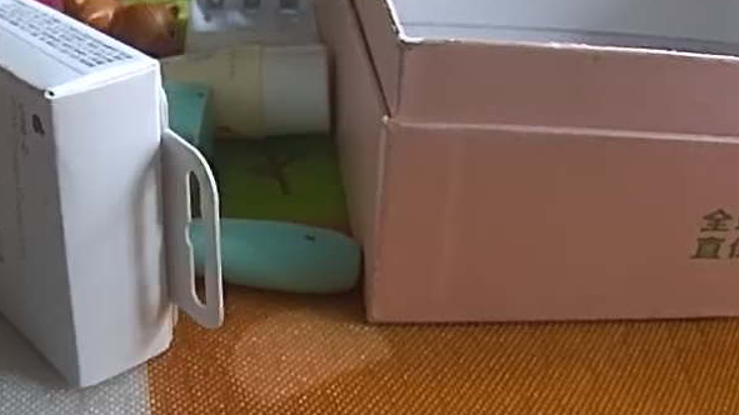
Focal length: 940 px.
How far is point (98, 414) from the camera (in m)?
0.191
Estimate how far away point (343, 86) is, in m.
0.255
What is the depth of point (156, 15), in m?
0.303
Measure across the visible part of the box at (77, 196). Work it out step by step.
Real span ≈ 7.8 cm
Edges: (45, 8), (109, 376)
Span in pixels = √((109 − 45)² + (376 − 8)²) = 374 px
